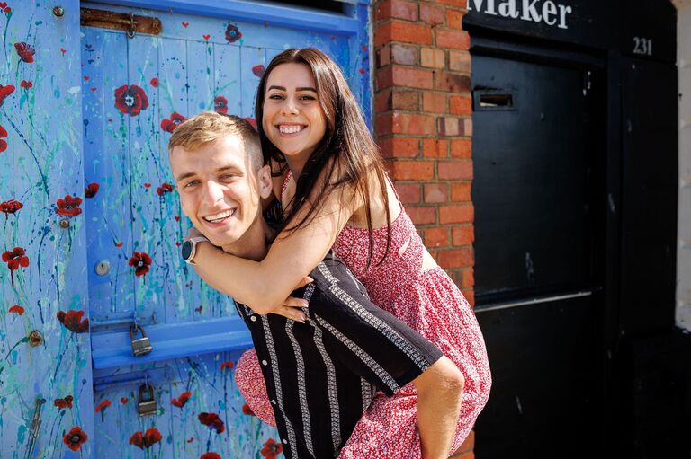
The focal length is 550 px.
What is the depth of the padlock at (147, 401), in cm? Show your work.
Edges: (144, 382), (147, 415)
True size ≈ 13.6 cm
Size in pixels = √((147 - 144)² + (415 - 382)²) = 33 px
Distance from the camera = focal length × true size / size in pixels = 550 × 13.6 / 33 = 226.7 cm
